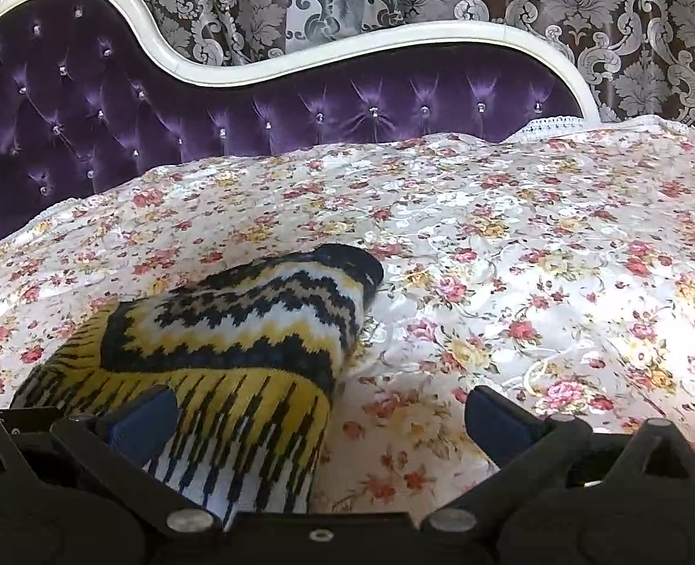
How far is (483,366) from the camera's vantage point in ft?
0.927

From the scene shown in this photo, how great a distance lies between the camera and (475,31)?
642mm

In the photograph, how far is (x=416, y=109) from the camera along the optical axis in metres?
0.695

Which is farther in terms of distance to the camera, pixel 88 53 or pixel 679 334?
pixel 88 53

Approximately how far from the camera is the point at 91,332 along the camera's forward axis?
26.6 cm

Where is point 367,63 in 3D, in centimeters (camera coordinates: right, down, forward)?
(3.7, -36.7, 68.6)

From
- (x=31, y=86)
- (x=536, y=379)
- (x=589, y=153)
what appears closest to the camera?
(x=536, y=379)

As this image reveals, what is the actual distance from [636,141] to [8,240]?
1.050 meters

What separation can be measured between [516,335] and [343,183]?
0.344m

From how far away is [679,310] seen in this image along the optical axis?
29.2 centimetres

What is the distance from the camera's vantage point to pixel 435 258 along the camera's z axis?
15.18 inches

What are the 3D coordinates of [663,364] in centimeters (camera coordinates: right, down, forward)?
(24.2, 6.1, 27.4)

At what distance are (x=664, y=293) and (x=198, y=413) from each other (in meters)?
0.356

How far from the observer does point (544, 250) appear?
0.375 m

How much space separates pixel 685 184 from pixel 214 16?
2.738 feet

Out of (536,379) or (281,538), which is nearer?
(281,538)

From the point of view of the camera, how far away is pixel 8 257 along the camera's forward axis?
544 mm

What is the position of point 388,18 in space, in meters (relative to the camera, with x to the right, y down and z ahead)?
(0.072, -0.434, 0.641)

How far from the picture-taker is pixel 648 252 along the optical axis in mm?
343

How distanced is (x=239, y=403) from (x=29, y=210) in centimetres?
79.6

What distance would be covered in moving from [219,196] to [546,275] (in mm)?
442

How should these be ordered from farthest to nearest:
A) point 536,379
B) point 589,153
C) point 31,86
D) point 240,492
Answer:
point 31,86
point 589,153
point 536,379
point 240,492
